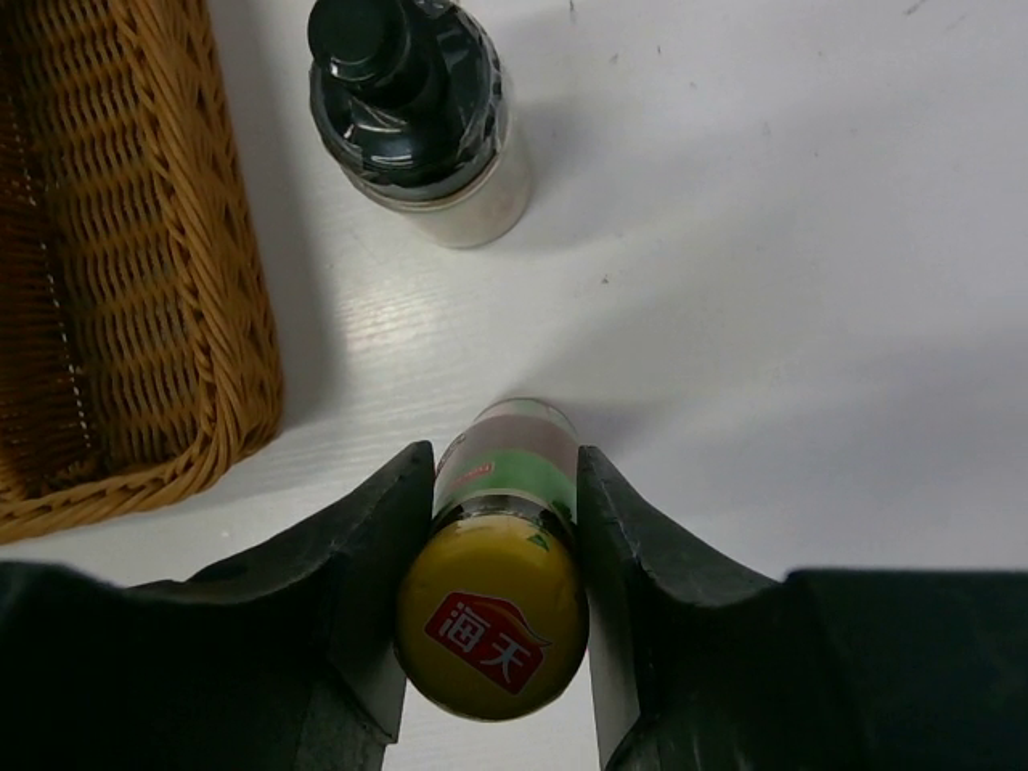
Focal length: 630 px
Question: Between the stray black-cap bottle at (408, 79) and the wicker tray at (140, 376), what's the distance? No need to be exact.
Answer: around 9 inches

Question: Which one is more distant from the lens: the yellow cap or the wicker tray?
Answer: the wicker tray

